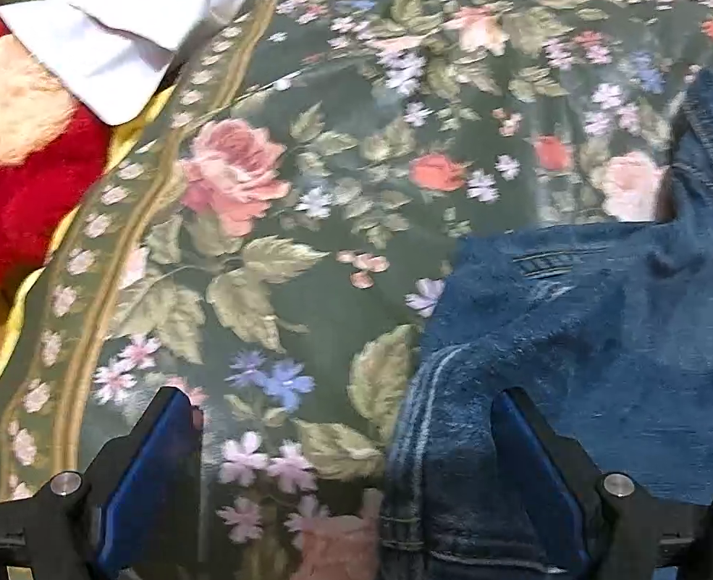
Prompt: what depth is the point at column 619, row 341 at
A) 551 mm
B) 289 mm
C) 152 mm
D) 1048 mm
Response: C) 152 mm

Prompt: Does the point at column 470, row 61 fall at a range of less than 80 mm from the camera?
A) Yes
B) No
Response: B) No

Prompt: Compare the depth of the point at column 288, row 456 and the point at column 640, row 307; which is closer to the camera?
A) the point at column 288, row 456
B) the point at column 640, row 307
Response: A) the point at column 288, row 456

